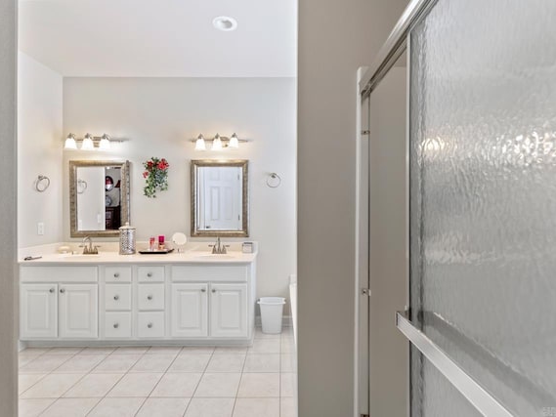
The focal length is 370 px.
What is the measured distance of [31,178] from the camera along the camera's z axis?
356 centimetres

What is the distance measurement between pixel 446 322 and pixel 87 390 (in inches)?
104

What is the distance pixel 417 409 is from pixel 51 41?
3.74 metres

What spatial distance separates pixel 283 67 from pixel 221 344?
8.97ft

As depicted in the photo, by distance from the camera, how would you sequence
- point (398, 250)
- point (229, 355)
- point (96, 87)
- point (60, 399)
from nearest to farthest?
point (398, 250)
point (60, 399)
point (229, 355)
point (96, 87)

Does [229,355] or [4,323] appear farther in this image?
[229,355]

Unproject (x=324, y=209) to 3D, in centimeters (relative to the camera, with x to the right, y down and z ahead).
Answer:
(23, 0, 187)

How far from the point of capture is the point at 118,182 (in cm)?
394

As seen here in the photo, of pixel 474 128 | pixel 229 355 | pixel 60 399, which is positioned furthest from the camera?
pixel 229 355

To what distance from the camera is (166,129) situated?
3.96 m

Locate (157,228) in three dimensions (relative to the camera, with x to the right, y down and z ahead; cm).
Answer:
(-127, 21, 395)

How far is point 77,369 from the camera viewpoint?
298 centimetres

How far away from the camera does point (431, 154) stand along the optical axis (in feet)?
3.43

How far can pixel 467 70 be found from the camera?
2.78 feet

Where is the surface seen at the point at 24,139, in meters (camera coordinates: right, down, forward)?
(-2.33, -0.64, 3.43)

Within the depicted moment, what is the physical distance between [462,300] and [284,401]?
6.36ft

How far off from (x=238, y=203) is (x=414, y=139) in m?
2.93

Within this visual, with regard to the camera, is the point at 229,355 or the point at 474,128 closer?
the point at 474,128

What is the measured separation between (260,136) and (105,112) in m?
1.67

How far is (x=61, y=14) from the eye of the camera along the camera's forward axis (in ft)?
9.06

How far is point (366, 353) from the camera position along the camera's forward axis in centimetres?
175

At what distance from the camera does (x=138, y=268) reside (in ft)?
11.1

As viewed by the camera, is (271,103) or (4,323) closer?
(4,323)
